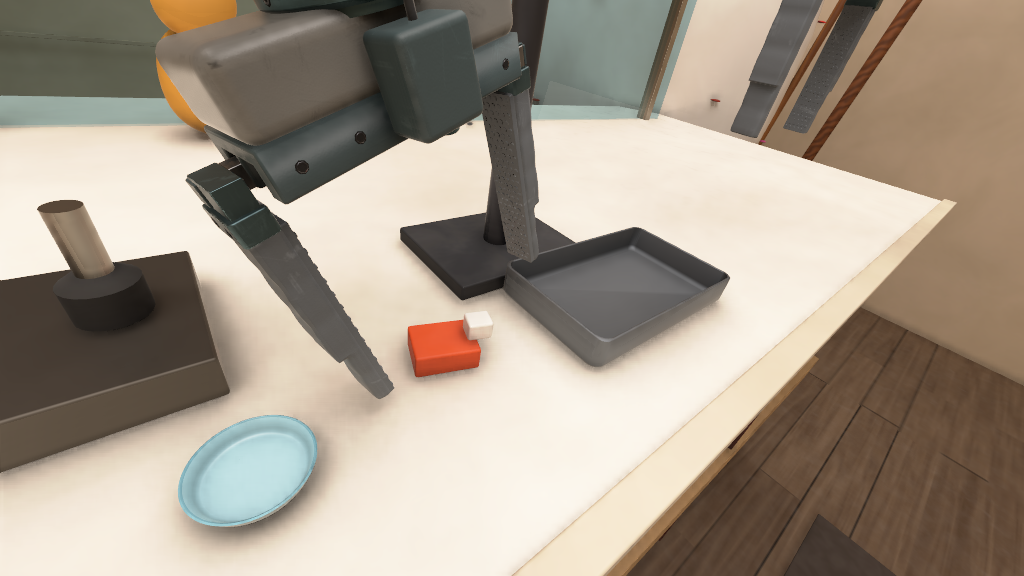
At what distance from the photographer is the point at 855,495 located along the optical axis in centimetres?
136.1

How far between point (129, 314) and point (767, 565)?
152.0 centimetres

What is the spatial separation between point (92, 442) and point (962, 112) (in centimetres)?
319.3

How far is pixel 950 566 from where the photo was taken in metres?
1.21

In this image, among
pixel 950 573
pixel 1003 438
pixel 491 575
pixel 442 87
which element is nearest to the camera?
pixel 442 87

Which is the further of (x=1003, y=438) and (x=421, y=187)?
(x=1003, y=438)

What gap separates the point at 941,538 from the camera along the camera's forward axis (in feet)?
4.19

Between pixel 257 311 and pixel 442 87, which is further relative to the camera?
pixel 257 311

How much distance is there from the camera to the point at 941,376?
201.3 cm

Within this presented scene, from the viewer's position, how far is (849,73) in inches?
89.19

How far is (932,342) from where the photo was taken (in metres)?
2.27

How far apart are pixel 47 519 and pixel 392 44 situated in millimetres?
245

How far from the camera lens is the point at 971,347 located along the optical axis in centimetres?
216.7

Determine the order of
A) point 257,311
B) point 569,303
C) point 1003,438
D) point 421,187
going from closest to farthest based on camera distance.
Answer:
point 257,311
point 569,303
point 421,187
point 1003,438

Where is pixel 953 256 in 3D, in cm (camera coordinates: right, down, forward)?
(238.0, -17.0, 213.2)

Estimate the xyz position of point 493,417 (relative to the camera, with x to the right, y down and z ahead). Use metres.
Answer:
(-0.012, 0.081, 0.249)

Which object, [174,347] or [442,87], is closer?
[442,87]

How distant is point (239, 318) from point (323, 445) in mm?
133

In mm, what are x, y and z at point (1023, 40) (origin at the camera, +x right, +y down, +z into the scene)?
(2319, -1122, 1794)

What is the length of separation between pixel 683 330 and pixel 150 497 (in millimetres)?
370

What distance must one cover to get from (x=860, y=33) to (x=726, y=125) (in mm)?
1258

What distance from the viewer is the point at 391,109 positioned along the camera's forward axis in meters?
0.14

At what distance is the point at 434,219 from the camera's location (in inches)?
18.28
